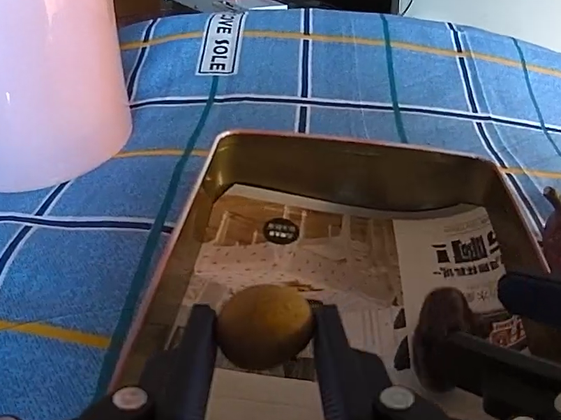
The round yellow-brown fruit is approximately 2.5 cm in width.
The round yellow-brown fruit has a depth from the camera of 10.7 cm.
